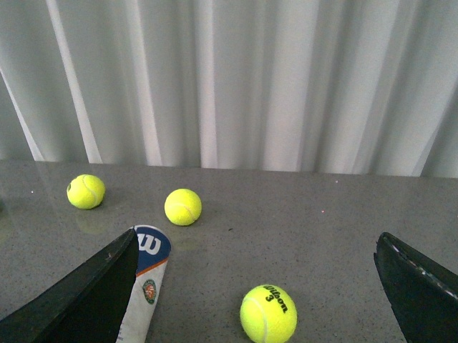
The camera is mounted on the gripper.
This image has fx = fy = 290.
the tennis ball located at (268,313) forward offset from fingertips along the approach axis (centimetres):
11.9
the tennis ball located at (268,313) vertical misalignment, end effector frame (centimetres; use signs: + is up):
-22.0
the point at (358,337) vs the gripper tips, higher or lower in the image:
lower
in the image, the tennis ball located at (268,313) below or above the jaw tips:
below
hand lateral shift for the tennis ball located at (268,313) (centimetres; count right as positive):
3.5
